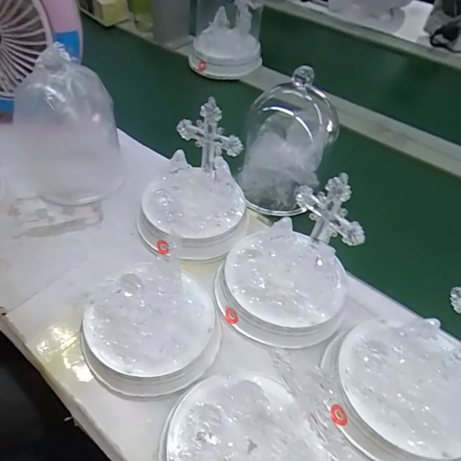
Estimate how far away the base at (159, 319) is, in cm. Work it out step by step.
Endpoints: (80, 330), (221, 330)
Physical span ≈ 15.2 cm
Apparent span = 221 - 80 = 141 px
Focal length ≈ 370 px
Depth = focal length × physical span / apparent span = 370 × 15.2 / 141 = 39.9 cm
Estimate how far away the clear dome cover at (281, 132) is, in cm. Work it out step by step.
Endpoints: (312, 68), (254, 210)
Physical span ≈ 21.1 cm
Apparent span = √((312 - 254)² + (210 - 68)²) = 153 px
Depth = focal length × physical span / apparent span = 370 × 21.1 / 153 = 51.0 cm
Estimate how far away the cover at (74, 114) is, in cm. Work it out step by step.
Endpoints: (55, 42), (81, 205)
Physical span ≈ 22.9 cm
Apparent span = √((81 - 55)² + (205 - 42)²) = 165 px
Depth = focal length × physical span / apparent span = 370 × 22.9 / 165 = 51.4 cm
